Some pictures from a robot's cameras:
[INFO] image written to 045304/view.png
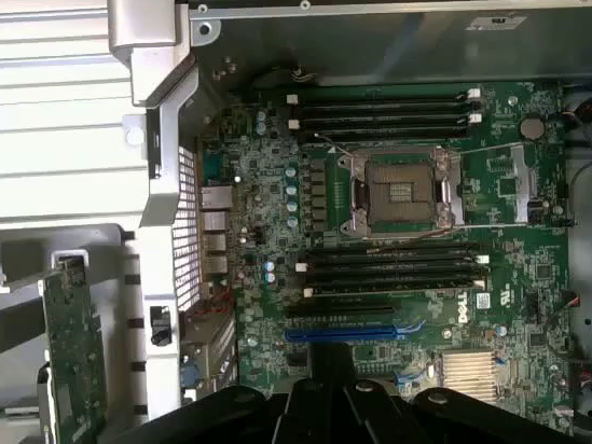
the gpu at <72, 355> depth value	318 millimeters
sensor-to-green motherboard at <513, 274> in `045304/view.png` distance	355 millimeters
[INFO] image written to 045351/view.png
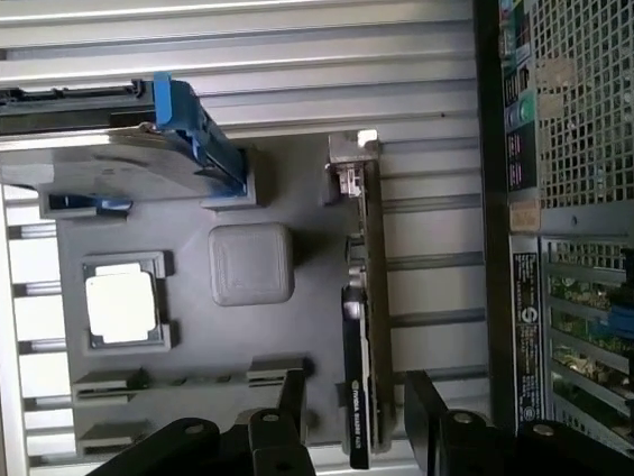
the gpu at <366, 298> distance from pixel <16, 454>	275 millimeters
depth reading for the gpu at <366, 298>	220 millimeters
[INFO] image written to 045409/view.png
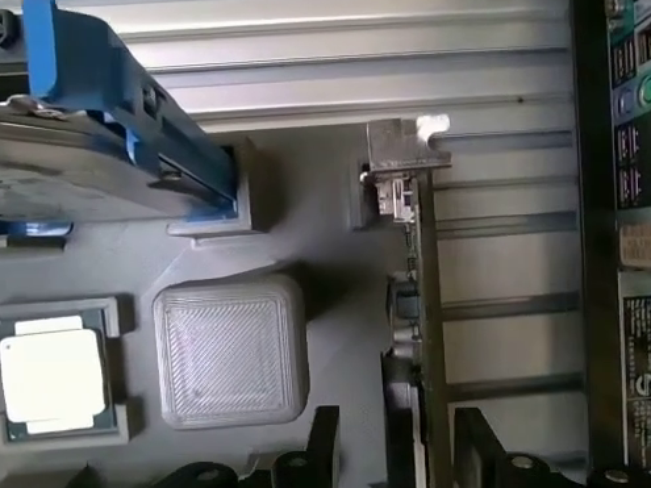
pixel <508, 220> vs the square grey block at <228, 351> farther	Pixel <508, 220>
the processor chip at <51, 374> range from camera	229 millimeters
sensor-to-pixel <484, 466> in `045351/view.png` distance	82 millimeters
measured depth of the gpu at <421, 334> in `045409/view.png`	161 millimeters
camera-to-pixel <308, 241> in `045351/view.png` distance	299 millimeters
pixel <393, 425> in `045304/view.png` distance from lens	87 millimeters
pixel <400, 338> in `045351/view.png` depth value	300 millimeters
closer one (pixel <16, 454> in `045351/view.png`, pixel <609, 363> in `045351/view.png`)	Pixel <609, 363> in `045351/view.png`
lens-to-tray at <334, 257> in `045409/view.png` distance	243 millimeters
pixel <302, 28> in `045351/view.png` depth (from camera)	299 millimeters
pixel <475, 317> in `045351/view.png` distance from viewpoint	299 millimeters
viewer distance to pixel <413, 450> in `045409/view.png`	162 millimeters
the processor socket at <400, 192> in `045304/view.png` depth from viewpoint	353 millimeters
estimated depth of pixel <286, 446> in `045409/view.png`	241 millimeters
